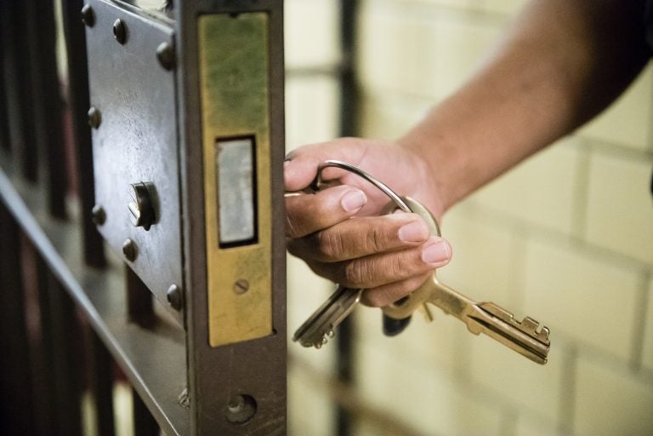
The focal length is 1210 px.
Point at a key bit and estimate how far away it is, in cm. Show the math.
Position in the image: (521, 325)
Edges: (479, 303), (547, 336)
Apparent size = √((547 − 479)² + (336 − 303)²) = 76 px
Physical size ≈ 4.1 cm
Depth = focal length × physical size / apparent size = 1210 × 4.1 / 76 = 65.3 cm
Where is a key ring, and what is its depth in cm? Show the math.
Position in the image: (363, 176)
Edges: (318, 165), (411, 209)
Apparent size = √((411 − 318)² + (209 − 165)²) = 103 px
Physical size ≈ 6.0 cm
Depth = focal length × physical size / apparent size = 1210 × 6.0 / 103 = 70.5 cm
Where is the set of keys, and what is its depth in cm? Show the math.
Position in the image: (425, 295)
Edges: (313, 188), (547, 341)
Apparent size = √((547 − 313)² + (341 − 188)²) = 280 px
Physical size ≈ 15.9 cm
Depth = focal length × physical size / apparent size = 1210 × 15.9 / 280 = 68.7 cm
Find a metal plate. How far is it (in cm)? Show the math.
Position in the image: (224, 127)
Edges: (234, 14), (239, 339)
Apparent size = √((239 − 234)² + (339 − 14)²) = 325 px
Physical size ≈ 14.9 cm
Depth = focal length × physical size / apparent size = 1210 × 14.9 / 325 = 55.5 cm
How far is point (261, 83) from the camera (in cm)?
55.0
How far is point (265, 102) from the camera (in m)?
0.554
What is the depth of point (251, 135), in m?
0.555
